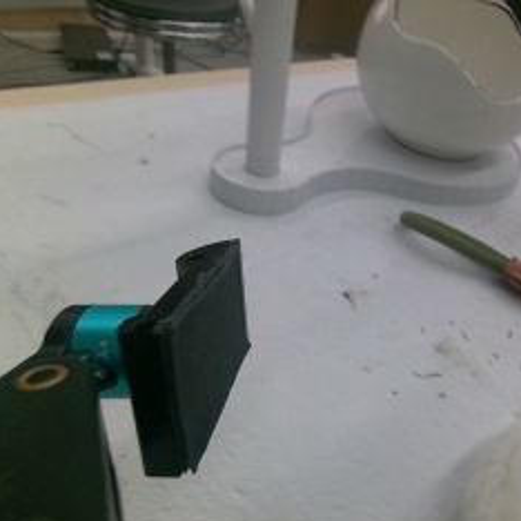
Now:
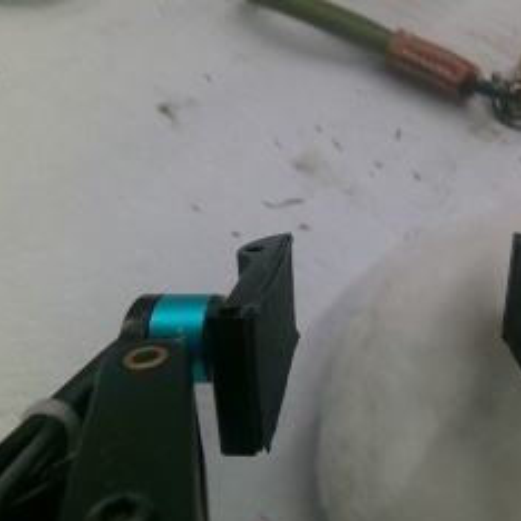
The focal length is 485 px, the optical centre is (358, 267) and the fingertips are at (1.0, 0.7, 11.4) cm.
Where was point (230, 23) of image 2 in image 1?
[389, 238]
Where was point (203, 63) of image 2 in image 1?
[372, 265]
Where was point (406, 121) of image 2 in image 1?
[516, 325]
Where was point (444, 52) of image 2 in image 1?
out of view
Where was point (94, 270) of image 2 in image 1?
[300, 403]
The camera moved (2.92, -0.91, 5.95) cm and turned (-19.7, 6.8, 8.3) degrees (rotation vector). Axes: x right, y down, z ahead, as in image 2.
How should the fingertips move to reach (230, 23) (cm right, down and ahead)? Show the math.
Same point in image 1: (389, 238)
Lens distortion: small
Without the rotation = (389, 238) rotated by (19.7, -6.8, -8.3) degrees = (313, 60)
Disparity in x = 313 − 230 = 83 px
Pixels from centre = 313 − 358 = -45 px
Depth = (focal length × move right − pixels from centre × move ahead) ÷ disparity = (485 × 2.92 − (-45) × 5.95) ÷ 83 = (1416.2 − (-267.75)) ÷ 83 = 1683.95 ÷ 83 = 20.3 cm
Right of the camera = (x − centre x) × depth ÷ focal length = (230 − 358) × 20.3 ÷ 485 = -5.4 cm
Down from the camera = (y − centre y) × depth ÷ focal length = (23 − 267) × 20.3 ÷ 485 = -10.2 cm
Offset = (right, down, depth) − fingertips = (-5.4, -10.2, 20.3) − (1.0, 0.7, 11.4) = (-6.4, -10.9, 8.9) cm
If I closed now, would that point be between the fingertips? no
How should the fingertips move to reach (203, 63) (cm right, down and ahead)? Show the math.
Same point in image 1: (372, 265)
Lens distortion: small
Without the rotation = (372, 265) rotated by (19.7, -6.8, -8.3) degrees = (300, 93)
Disparity in x = 300 − 203 = 97 px
Pixels from centre = 300 − 358 = -58 px
Depth = (focal length × move right − pixels from centre × move ahead) ÷ disparity = (485 × 2.92 − (-58) × 5.95) ÷ 97 = (1416.2 − (-345.1)) ÷ 97 = 1761.3 ÷ 97 = 18.2 cm
Right of the camera = (x − centre x) × depth ÷ focal length = (203 − 358) × 18.2 ÷ 485 = -5.8 cm
Down from the camera = (y − centre y) × depth ÷ focal length = (63 − 267) × 18.2 ÷ 485 = -7.7 cm
Offset = (right, down, depth) − fingertips = (-5.8, -7.7, 18.2) − (1.0, 0.7, 11.4) = (-6.8, -8.4, 6.8) cm
If I closed now, would that point be between the fingertips? no
